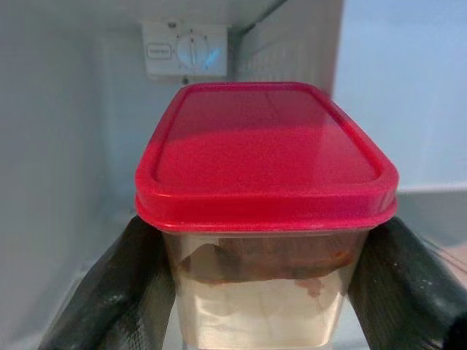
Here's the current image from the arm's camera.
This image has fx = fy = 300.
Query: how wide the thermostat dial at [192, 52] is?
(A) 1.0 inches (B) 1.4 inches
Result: B
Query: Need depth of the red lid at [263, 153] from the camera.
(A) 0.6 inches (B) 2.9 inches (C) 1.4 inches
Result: B
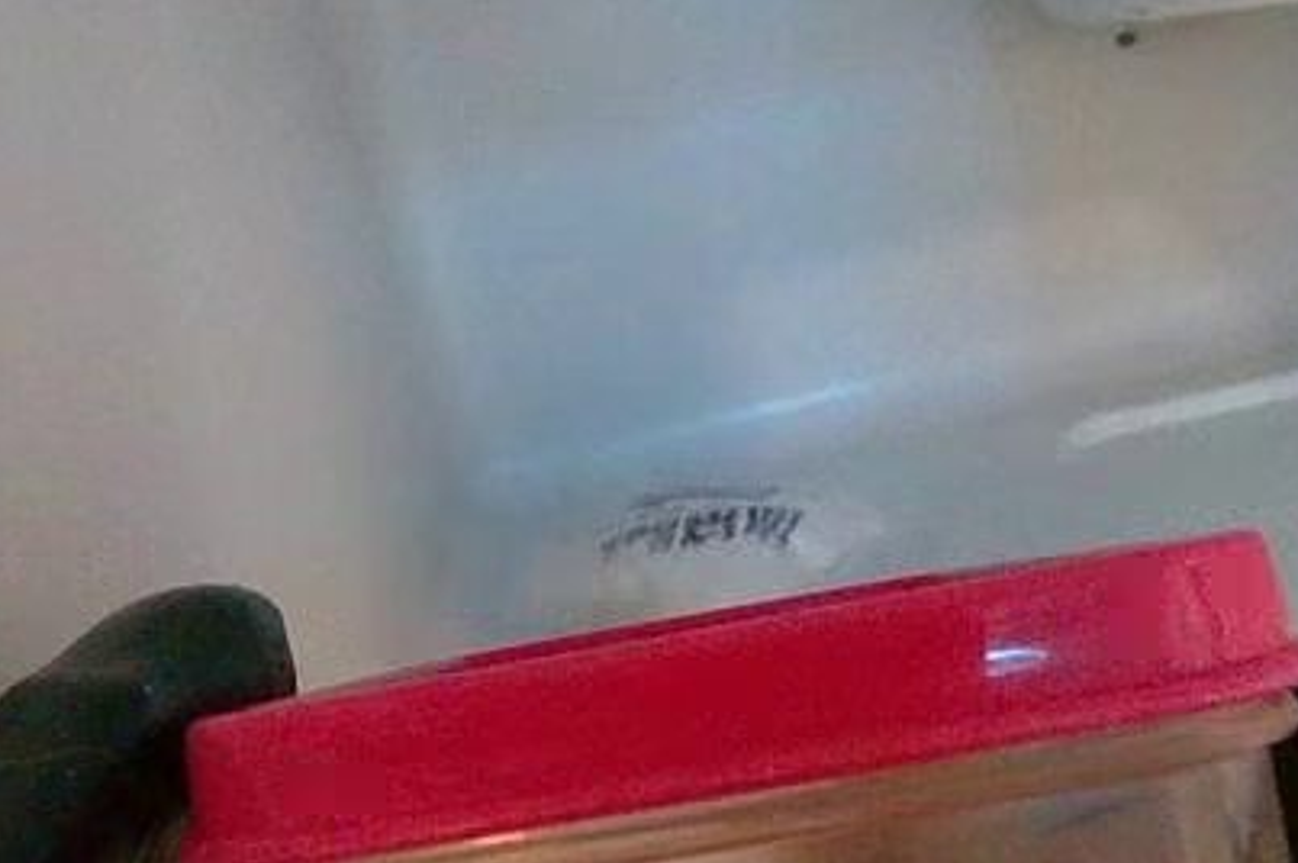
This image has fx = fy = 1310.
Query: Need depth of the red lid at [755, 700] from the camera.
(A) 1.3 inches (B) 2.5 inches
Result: B
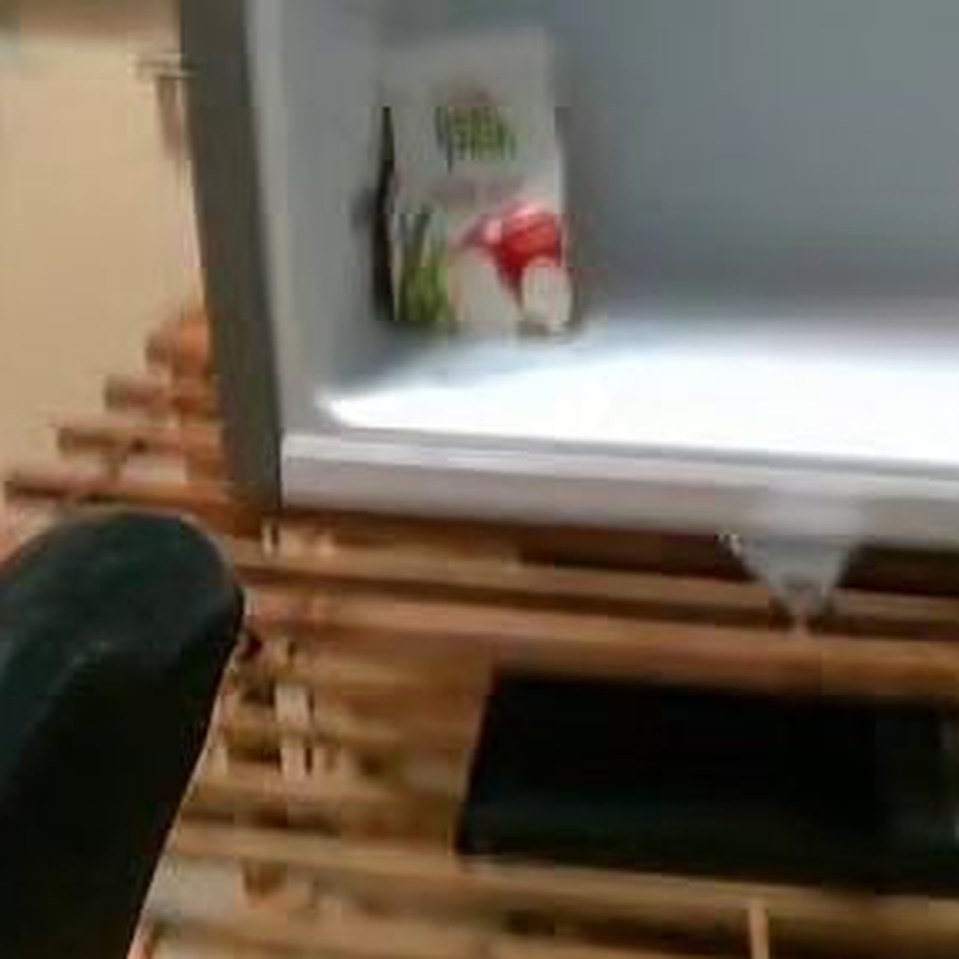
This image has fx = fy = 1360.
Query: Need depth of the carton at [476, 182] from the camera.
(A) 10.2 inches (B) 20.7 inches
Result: B
